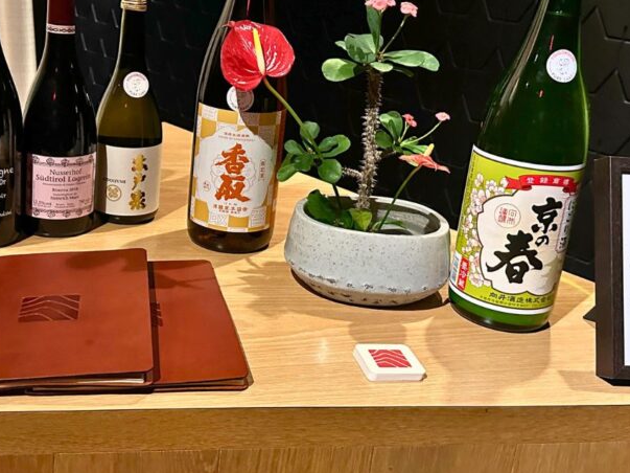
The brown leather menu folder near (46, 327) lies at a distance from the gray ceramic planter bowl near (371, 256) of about 319 mm.
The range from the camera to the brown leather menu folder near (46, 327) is 962 mm.
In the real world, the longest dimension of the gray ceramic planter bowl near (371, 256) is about 164 mm.
